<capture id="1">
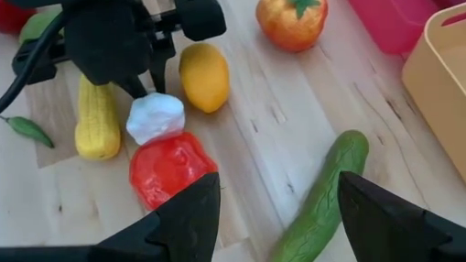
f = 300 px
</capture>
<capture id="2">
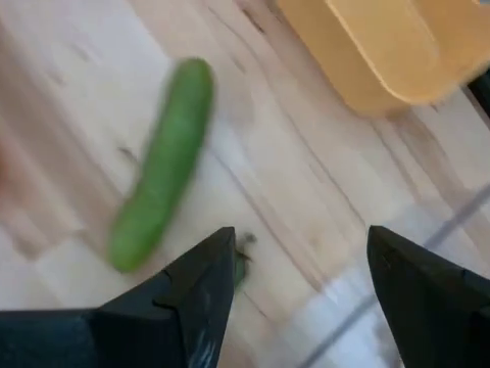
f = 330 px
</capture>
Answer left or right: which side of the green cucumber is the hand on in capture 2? right
